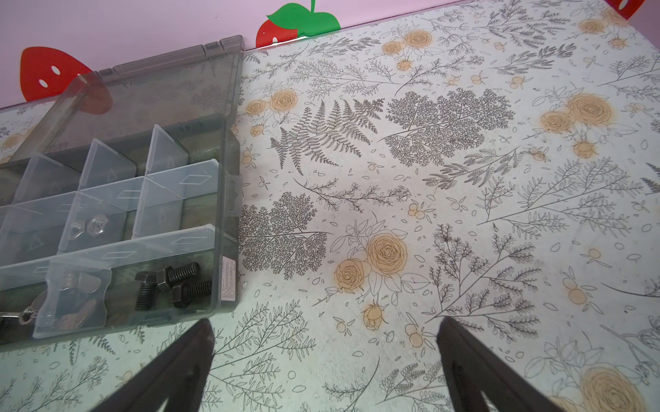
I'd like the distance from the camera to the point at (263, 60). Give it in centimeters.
around 36.7 centimeters
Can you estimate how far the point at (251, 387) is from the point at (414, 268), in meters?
around 0.174 meters
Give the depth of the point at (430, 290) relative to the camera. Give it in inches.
around 8.3 inches
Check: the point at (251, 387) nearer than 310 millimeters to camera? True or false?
true
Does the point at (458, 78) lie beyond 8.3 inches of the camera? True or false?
true
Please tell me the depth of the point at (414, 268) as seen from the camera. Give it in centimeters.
around 21.9 centimeters
